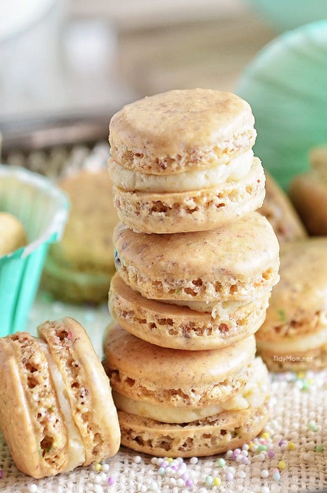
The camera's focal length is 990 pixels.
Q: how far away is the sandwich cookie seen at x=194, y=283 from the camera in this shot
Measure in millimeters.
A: 263 millimeters
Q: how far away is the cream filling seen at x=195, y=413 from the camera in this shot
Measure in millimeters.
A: 279 millimeters
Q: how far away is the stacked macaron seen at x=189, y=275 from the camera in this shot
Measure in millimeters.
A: 261 millimeters
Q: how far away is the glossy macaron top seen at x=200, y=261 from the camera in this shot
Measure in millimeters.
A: 262 millimeters
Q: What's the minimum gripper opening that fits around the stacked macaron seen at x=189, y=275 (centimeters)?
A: 4.4 centimeters
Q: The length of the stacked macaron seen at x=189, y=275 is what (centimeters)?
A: 9.8 centimeters
